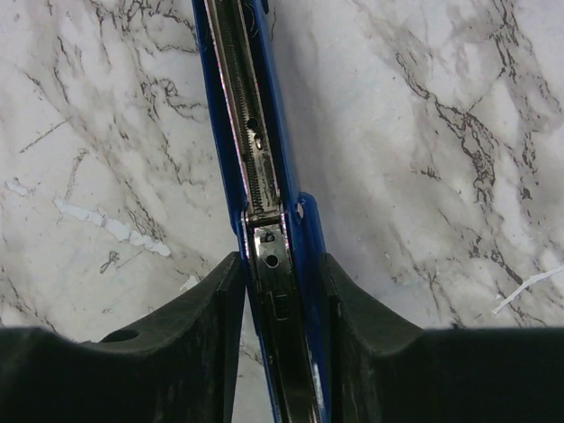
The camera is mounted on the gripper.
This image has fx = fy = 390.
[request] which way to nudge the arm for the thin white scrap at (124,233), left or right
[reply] left
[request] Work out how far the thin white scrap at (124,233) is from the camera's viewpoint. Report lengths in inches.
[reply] ~6.9 inches
